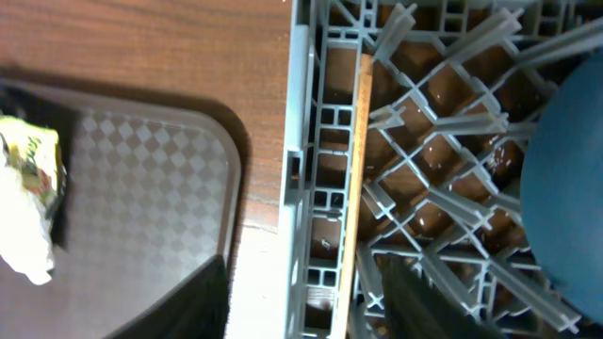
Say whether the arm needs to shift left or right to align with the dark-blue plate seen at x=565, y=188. right
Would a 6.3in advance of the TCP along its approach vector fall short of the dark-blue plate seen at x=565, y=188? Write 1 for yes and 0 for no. 0
